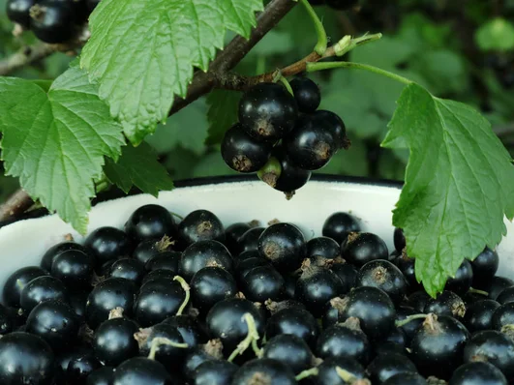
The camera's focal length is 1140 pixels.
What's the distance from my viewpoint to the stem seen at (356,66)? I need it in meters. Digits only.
0.260

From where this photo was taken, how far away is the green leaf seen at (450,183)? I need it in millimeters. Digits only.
253

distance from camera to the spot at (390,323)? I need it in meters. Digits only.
0.245

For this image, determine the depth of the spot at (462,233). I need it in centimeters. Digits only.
25.1

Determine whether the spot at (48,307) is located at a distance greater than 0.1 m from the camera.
yes

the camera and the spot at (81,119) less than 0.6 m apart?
yes

